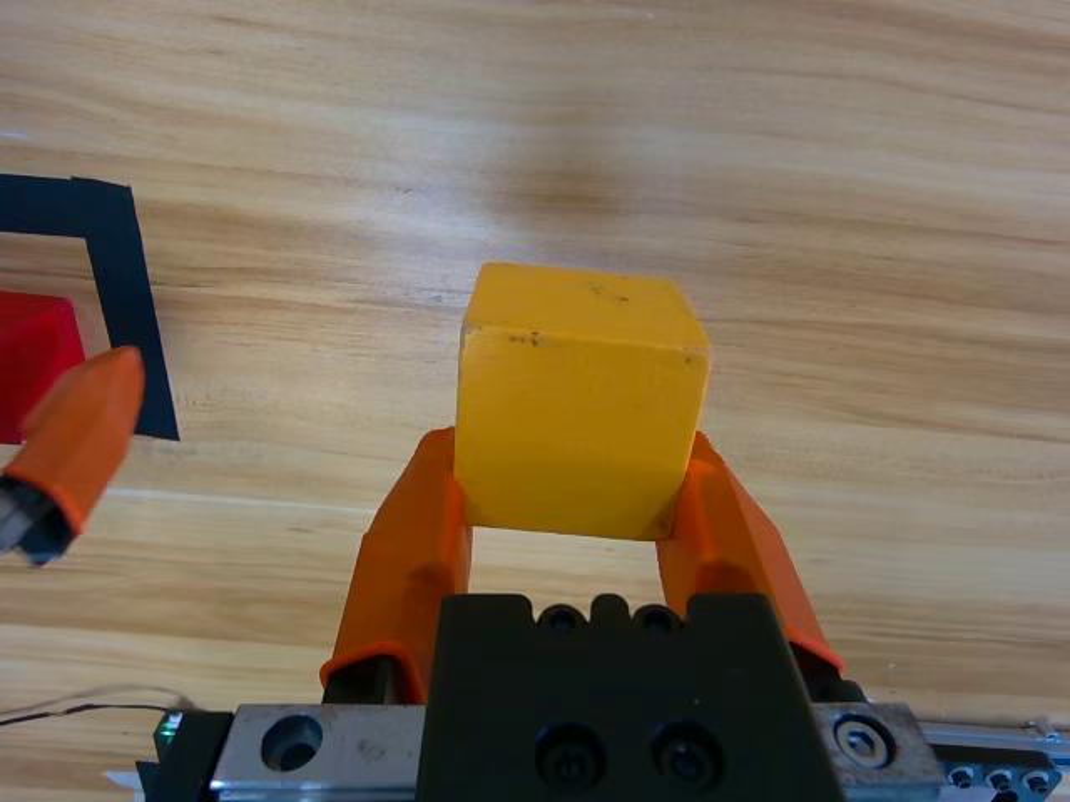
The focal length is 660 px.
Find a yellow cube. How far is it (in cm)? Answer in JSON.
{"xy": [585, 366], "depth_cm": 11.2}
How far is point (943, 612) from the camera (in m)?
0.318
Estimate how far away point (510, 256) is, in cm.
23.2
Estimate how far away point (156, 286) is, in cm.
23.8
